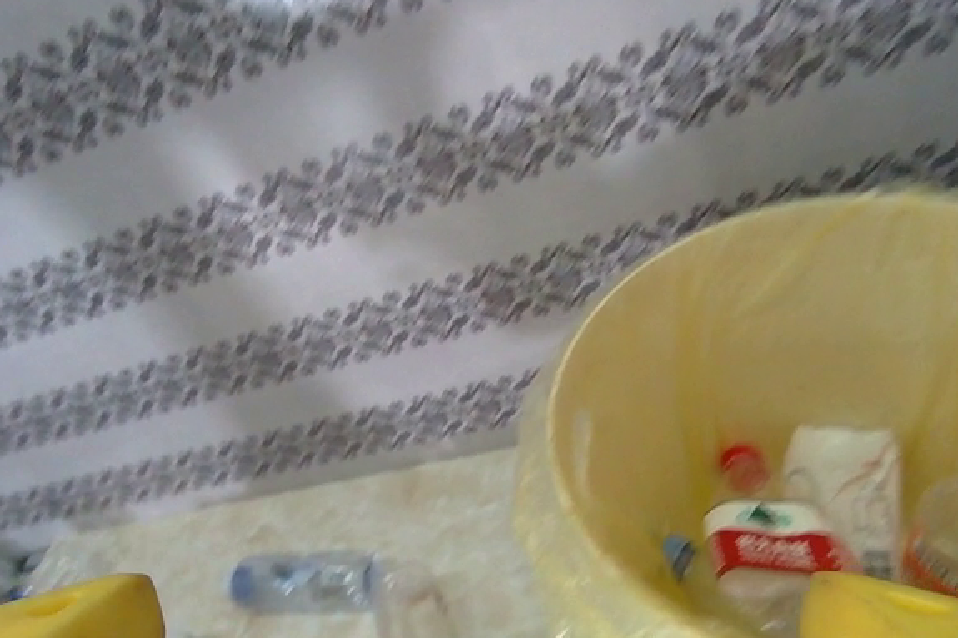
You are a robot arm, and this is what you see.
If the robot turned its wrist camera as little as possible so that the red-labelled bottle at pixel (768, 552) just slipped out of view, would it turn right or left? Answer: left
The bin at pixel (727, 352) lands on which side, left or right, if the image is flipped side-to-side? Answer: left
If you push the red-labelled bottle at pixel (768, 552) sideways from its right side, as seen from the camera, does it move away from the gripper or toward the gripper? Answer: toward the gripper
